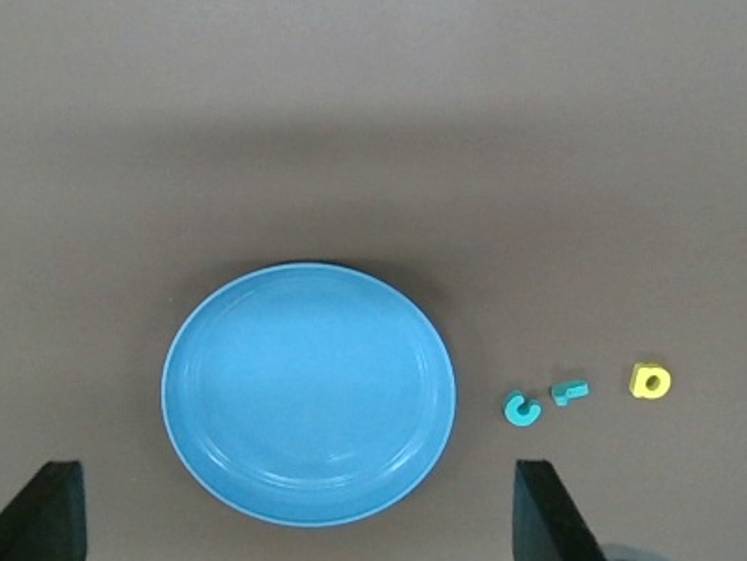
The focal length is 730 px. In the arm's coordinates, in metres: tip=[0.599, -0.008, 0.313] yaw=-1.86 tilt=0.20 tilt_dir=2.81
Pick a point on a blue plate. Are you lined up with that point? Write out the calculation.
Blue plate: pixel (306, 376)
Going straight down, the gripper lands at: (334, 159)
Offset right in the image ≈ -0.023 m
Offset up in the image ≈ -0.152 m
Image right, in the arm's axes = (cos(yaw), sin(yaw)) = (cos(-1.86), sin(-1.86)) = (-0.285, -0.958)
Image up, in the arm's axes = (-sin(yaw), cos(yaw)) = (0.958, -0.285)
Move = offset right * image right + offset up * image up = -0.023 * (-0.285, -0.958) + (-0.152) * (0.958, -0.285) = (-0.139, 0.065) m
New position = tip + move = (0.599, -0.008) + (-0.139, 0.065) = (0.460, 0.057) m
Length of the move = sqrt((-0.139)^2 + 0.065^2) = 0.153 m
Lined up (within 0.02 m)? 0.153 >= 0.02, so no
